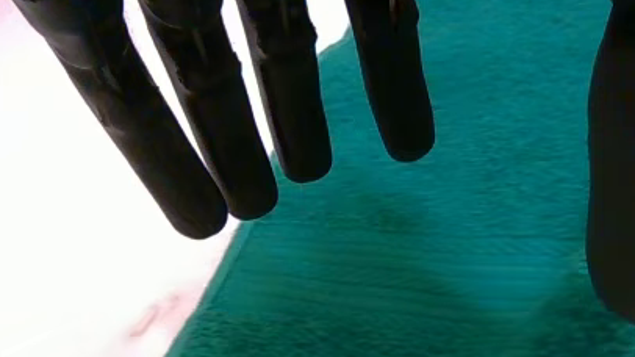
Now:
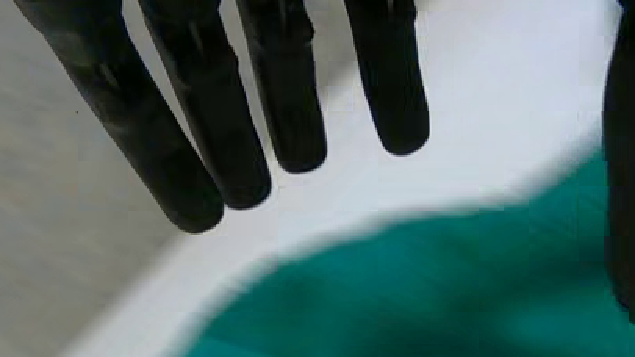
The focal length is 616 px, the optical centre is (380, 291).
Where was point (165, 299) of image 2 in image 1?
out of view
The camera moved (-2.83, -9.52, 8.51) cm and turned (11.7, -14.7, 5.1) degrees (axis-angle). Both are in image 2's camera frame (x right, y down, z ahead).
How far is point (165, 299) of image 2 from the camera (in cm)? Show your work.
Same point in image 1: out of view, so can't triangulate
Estimated depth ≈ 56.1 cm
